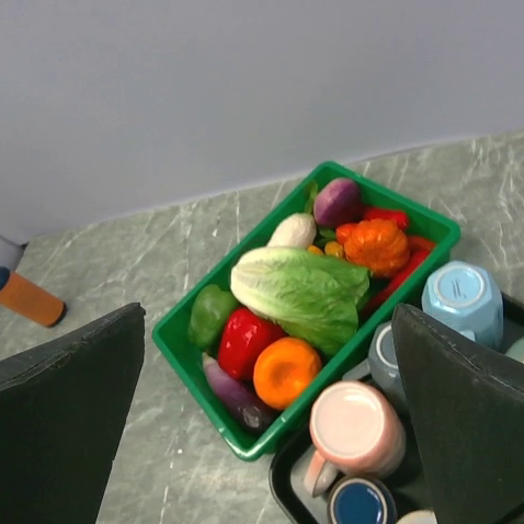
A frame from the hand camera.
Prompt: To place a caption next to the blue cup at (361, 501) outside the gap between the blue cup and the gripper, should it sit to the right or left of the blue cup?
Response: right

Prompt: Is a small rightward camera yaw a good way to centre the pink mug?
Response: yes

